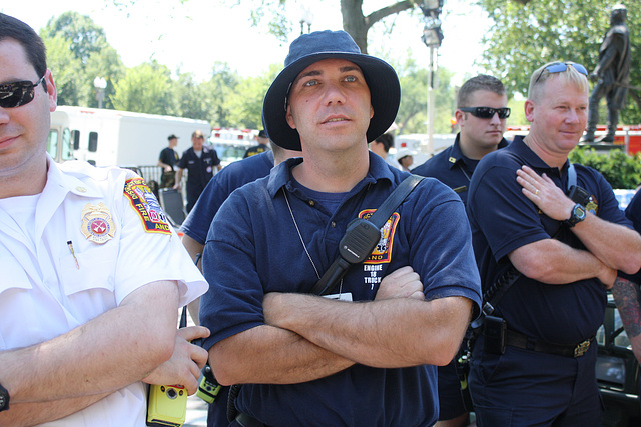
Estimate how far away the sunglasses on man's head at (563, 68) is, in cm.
347.9
